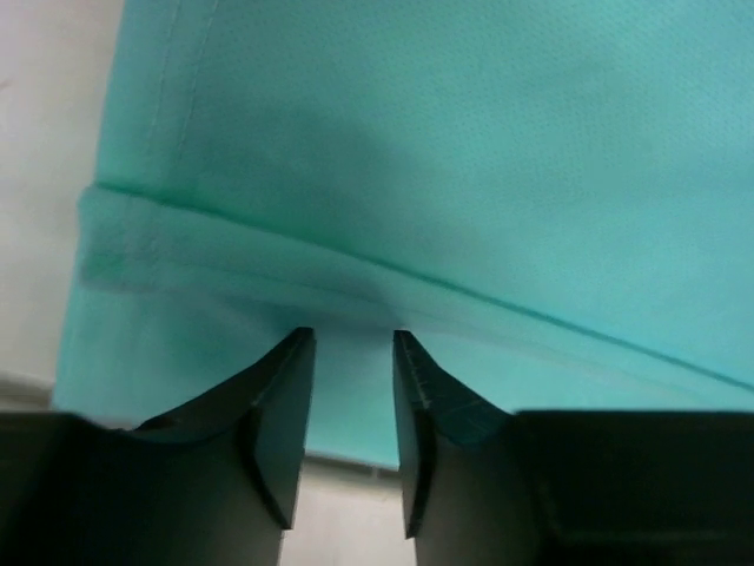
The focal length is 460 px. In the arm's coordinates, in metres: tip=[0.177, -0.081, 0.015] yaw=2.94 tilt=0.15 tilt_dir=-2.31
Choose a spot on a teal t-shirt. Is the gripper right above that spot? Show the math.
Teal t-shirt: at (471, 142)
Where the gripper would land: (350, 329)
Gap right in the picture: about 0.034 m
Gap up in the picture: about 0.060 m
Picture right, in the arm's axes = (cos(yaw), sin(yaw)) = (cos(2.94), sin(2.94)) = (-0.980, 0.200)
Picture up, in the arm's axes = (-sin(yaw), cos(yaw)) = (-0.200, -0.980)
Move = gap right * picture right + gap up * picture up = 0.034 * (-0.980, 0.200) + 0.060 * (-0.200, -0.980) = (-0.045, -0.052) m
New position = tip + move = (0.177, -0.081) + (-0.045, -0.052) = (0.132, -0.133) m
Distance to move = sqrt((-0.045)^2 + (-0.052)^2) = 0.069 m
Lined up (within 0.02 m)? 0.069 >= 0.02, so no
